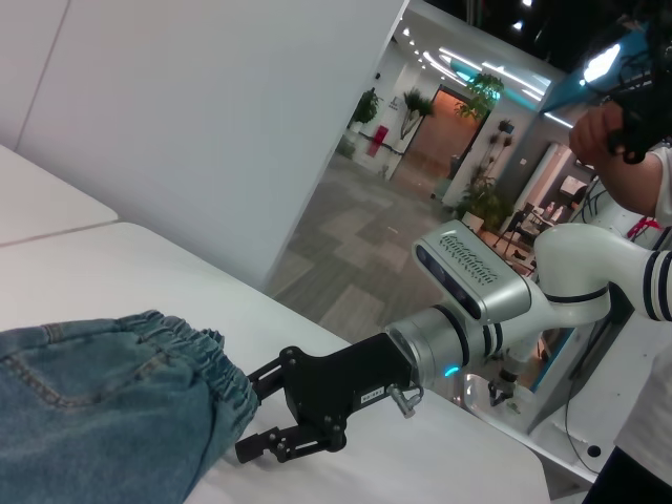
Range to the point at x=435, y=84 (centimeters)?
About 510.3 cm.
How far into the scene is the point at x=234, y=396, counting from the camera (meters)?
About 0.461 m.
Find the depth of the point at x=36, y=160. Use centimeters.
About 87.5 cm.
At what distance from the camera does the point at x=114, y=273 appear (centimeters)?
About 67.0 cm.
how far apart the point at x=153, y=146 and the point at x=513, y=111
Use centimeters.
About 460.3 cm.
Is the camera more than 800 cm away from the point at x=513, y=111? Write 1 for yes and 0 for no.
0
